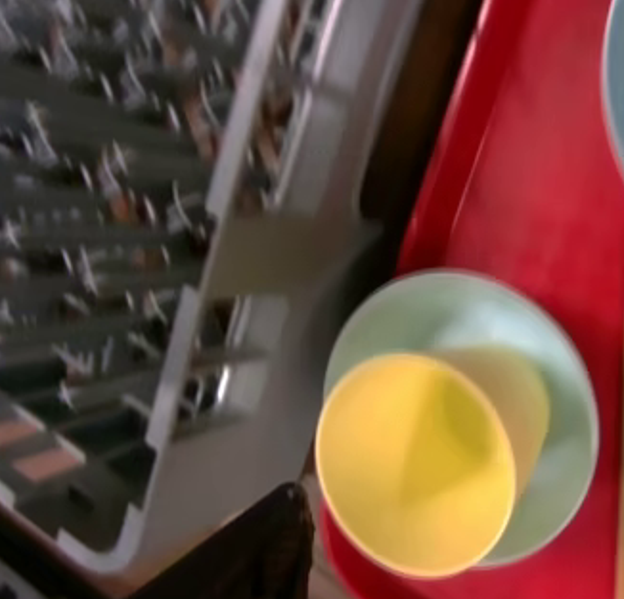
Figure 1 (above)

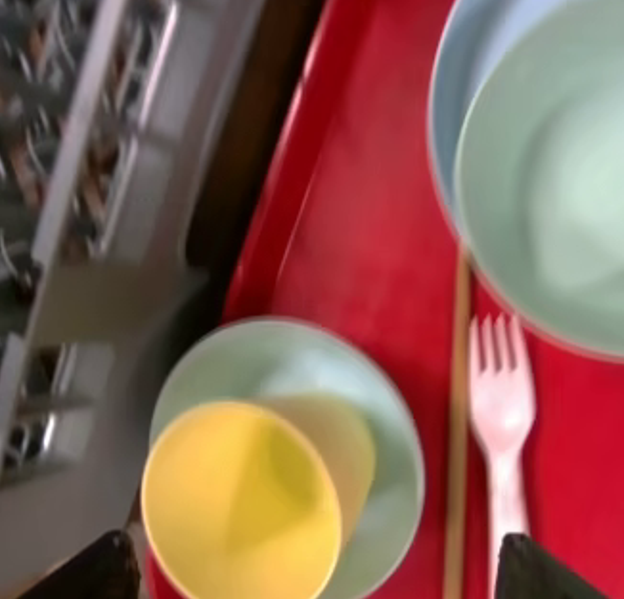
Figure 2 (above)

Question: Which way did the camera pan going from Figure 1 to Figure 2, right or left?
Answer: Right

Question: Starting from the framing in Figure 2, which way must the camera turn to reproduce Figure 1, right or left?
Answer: Left

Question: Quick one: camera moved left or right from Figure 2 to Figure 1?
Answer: Left

